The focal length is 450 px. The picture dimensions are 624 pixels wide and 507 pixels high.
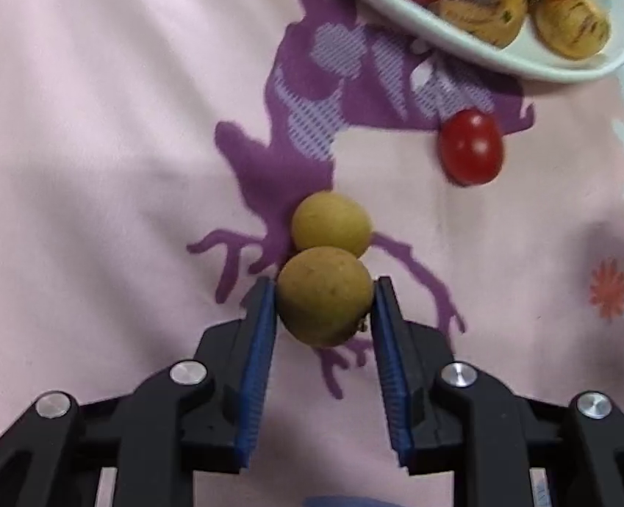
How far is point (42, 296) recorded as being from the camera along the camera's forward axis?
0.143m

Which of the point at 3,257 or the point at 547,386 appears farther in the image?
the point at 547,386

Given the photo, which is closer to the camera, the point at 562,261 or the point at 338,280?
the point at 338,280

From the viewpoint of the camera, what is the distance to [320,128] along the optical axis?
178 millimetres

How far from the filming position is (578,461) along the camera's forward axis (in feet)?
0.198

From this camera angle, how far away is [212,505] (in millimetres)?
146

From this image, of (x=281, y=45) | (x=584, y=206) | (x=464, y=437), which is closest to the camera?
(x=464, y=437)

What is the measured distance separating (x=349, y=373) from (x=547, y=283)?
4.12 inches

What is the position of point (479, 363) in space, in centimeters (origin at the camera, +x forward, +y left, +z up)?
(18.0, -7.0, -4.9)

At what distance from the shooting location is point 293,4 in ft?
0.608

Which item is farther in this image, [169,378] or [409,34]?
[409,34]

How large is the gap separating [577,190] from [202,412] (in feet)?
0.708

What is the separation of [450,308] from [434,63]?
11.6cm

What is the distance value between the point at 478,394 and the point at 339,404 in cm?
9.6

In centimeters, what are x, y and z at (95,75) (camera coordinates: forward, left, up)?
(15.9, 8.9, 6.9)

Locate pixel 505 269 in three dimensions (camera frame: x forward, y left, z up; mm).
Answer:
(190, -86, -9)

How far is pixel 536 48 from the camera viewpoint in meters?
0.210

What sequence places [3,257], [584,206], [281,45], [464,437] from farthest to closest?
[584,206], [281,45], [3,257], [464,437]

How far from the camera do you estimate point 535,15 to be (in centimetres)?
21.1

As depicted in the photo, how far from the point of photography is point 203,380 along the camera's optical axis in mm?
81

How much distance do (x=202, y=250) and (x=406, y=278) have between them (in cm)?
7.9

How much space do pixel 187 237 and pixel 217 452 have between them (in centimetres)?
10.2

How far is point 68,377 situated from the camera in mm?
141
